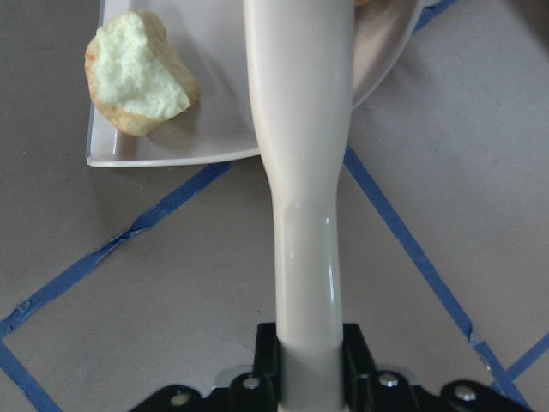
Operator: Is the spot at pixel column 145, row 103 set back farther from the camera than the spot at pixel column 276, row 382? (Y/N)
Robot: Y.
Operator: If I'm looking through this camera, how far away is the spot at pixel column 220, row 245?
Robot: 24.7 cm.
Operator: At what distance from the camera does the spot at pixel column 39, row 68 appear?
Robot: 22.8 cm.
